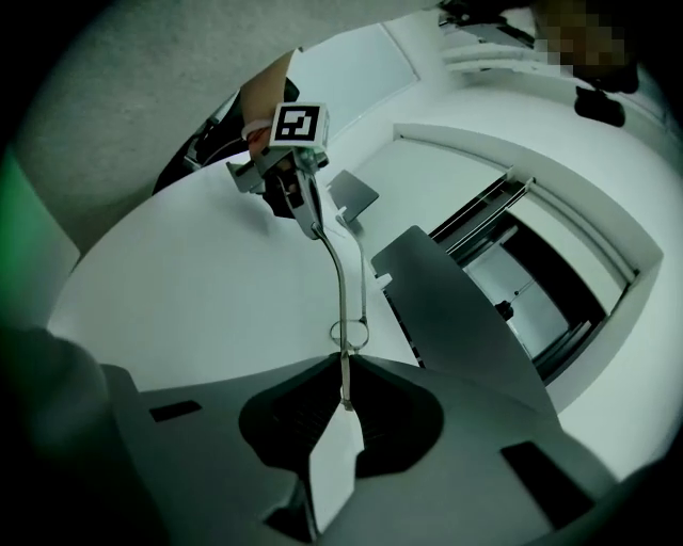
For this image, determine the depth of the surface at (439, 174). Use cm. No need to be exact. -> 92 cm
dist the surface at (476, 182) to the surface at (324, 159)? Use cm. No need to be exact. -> 102 cm
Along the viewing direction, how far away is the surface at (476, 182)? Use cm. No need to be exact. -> 72 cm
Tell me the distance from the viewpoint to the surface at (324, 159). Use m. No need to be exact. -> 0.22 m
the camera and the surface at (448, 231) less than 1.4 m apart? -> yes
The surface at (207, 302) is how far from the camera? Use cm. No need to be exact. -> 12 cm
